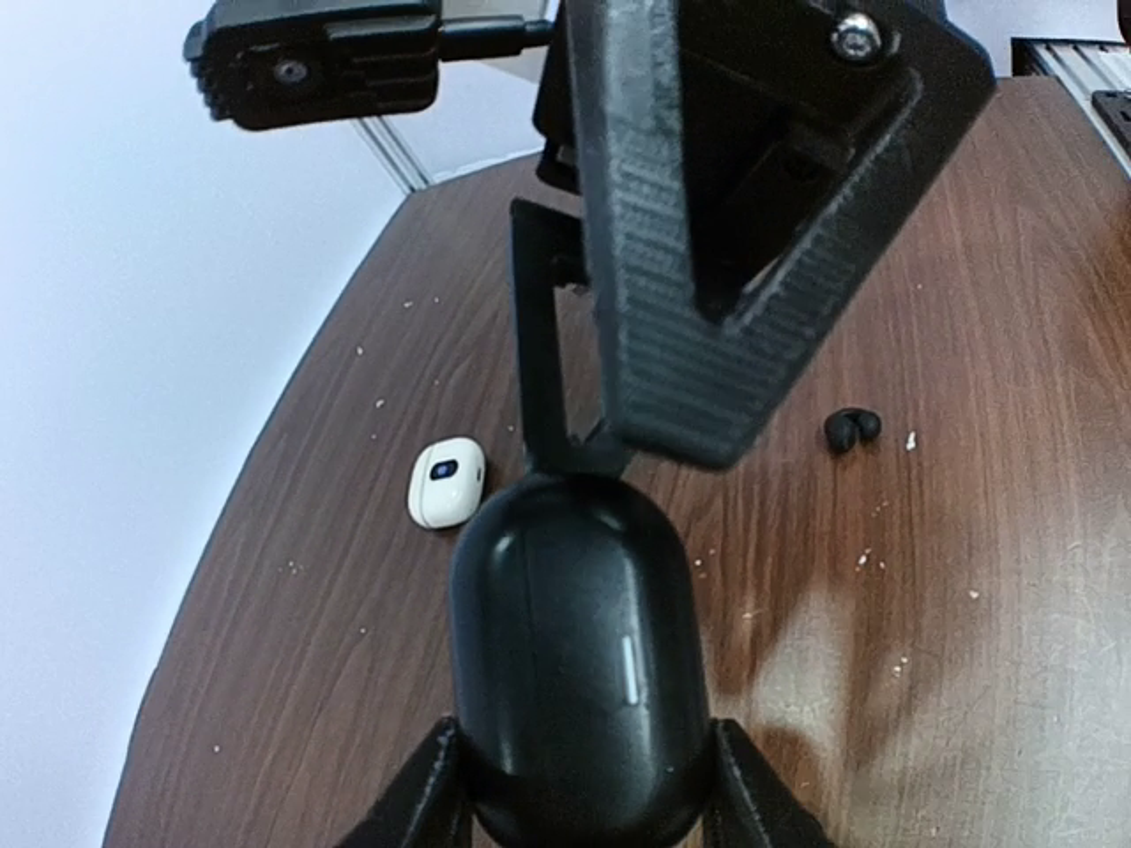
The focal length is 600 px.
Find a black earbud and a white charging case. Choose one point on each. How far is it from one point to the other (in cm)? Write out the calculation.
Black earbud: at (850, 424), depth: about 25.0 cm
White charging case: at (446, 486), depth: about 31.9 cm
Difference across the image: about 19.8 cm
Depth difference = 31.9 - 25.0 = 6.9 cm
Distance = sqrt(difference across the image^2 + depth difference^2) = sqrt(19.8^2 + 6.9^2) = 21.0 cm
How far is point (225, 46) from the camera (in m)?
0.085
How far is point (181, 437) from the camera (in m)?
0.454
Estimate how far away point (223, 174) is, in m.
0.481
